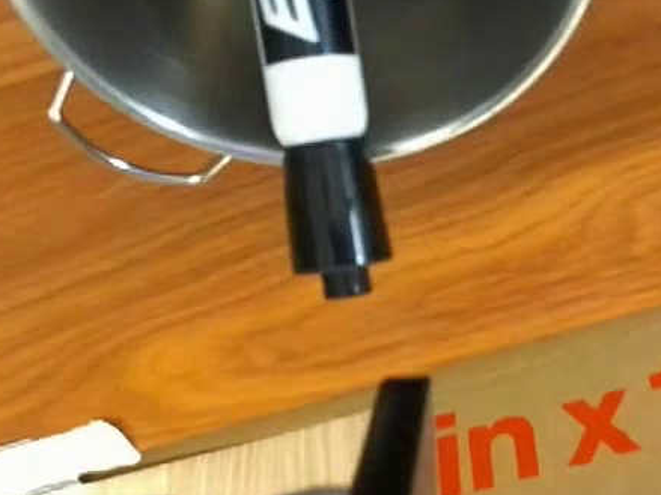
**camera to the point at (541, 242) distance pls
[a] 32 centimetres
[b] 21 centimetres**
[a]

**The point at (59, 166) and the point at (344, 381): which of them is farther from the lens?
[a] the point at (59, 166)
[b] the point at (344, 381)**
[b]

**What's the additional depth of the point at (475, 172) compared with the point at (109, 63)?
[a] 18 centimetres
[b] 10 centimetres
[c] 33 centimetres**
[b]

**Tell me the distance from the viewpoint to the point at (234, 429).
[a] 23 centimetres
[b] 39 centimetres**
[b]

**Length of the straight line joining the point at (541, 242) and the point at (506, 482)?
[a] 5 centimetres
[b] 8 centimetres
[c] 3 centimetres
[d] 2 centimetres**
[b]

